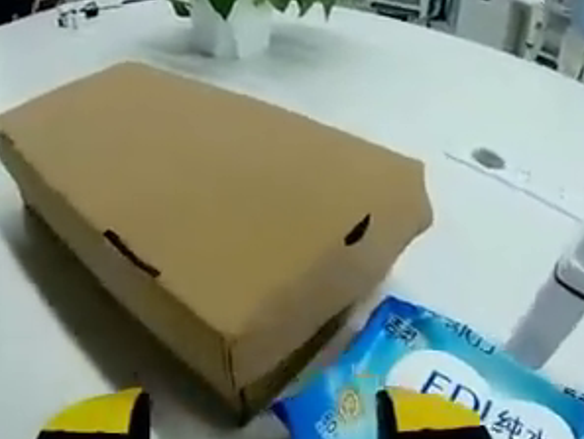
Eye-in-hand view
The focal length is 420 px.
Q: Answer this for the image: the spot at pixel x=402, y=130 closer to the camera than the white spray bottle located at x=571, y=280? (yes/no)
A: No.
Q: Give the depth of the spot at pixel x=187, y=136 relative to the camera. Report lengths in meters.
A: The spot at pixel x=187, y=136 sits about 0.24 m away.
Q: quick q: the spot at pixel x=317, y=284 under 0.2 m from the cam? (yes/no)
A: Yes.
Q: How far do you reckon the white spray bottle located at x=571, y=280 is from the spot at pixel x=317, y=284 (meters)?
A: I'd say 0.13 m.
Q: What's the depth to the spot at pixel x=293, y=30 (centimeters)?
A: Depth: 81 cm.
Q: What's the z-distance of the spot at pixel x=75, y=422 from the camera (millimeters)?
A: Estimated at 83 mm.
